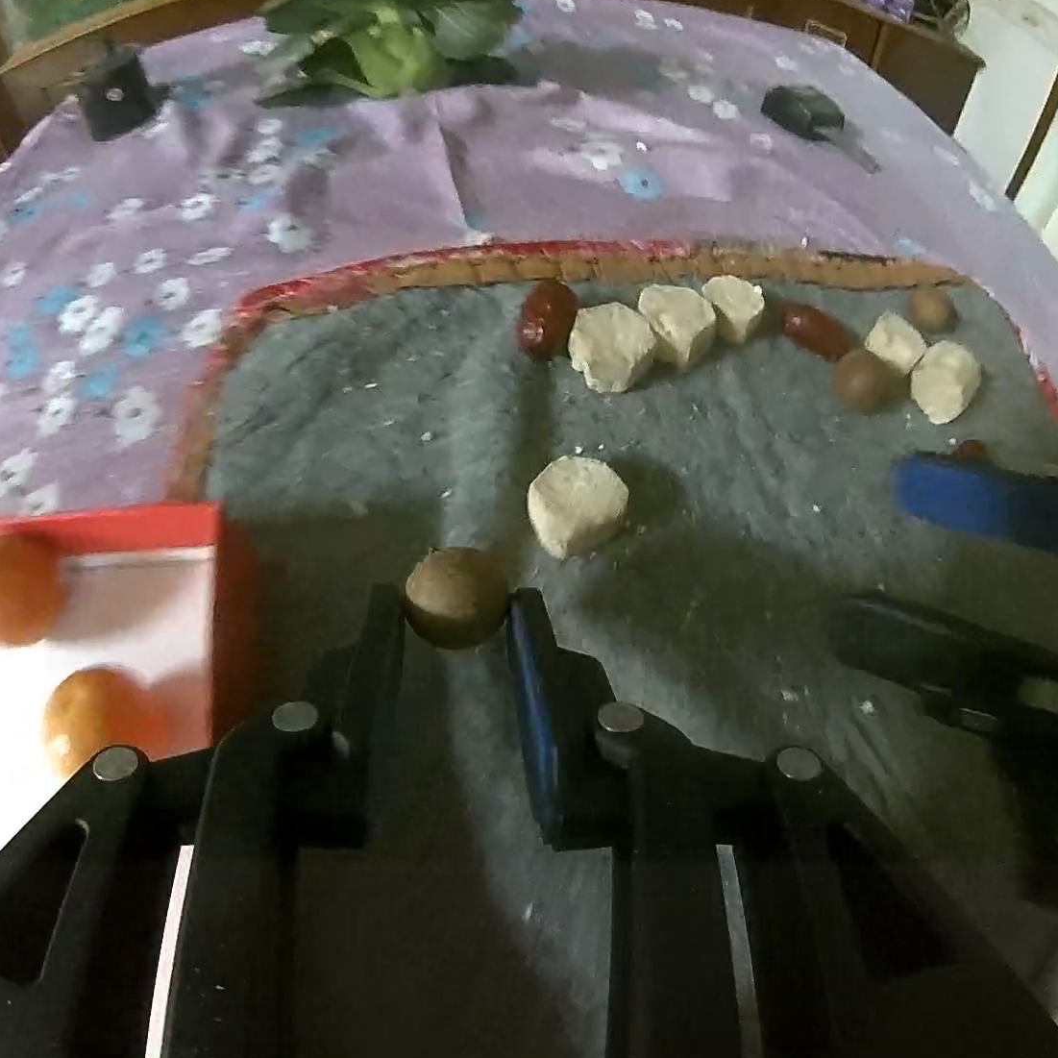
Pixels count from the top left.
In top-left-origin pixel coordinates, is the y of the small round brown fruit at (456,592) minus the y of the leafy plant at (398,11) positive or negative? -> Positive
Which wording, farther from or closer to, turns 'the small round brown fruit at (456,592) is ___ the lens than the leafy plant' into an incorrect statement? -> Farther from
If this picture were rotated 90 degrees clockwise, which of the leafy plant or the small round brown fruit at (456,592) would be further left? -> The small round brown fruit
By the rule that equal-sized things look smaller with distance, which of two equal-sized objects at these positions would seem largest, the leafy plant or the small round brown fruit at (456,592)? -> The small round brown fruit
